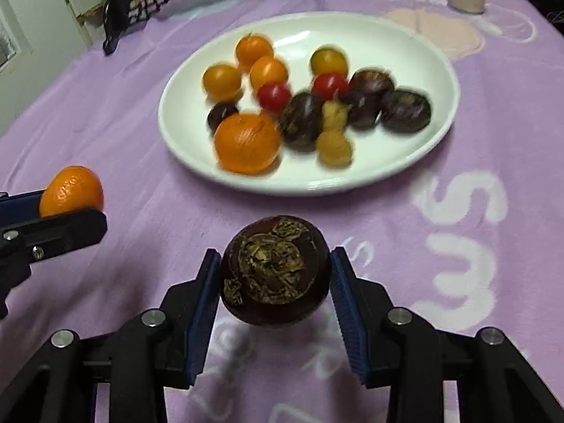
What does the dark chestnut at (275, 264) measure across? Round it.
~4 centimetres
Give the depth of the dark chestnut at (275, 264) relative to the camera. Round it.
~10 centimetres
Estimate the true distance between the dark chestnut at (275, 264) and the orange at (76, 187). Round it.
~10 centimetres
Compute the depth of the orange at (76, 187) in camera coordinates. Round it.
~13 centimetres
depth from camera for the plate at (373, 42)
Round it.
~31 centimetres
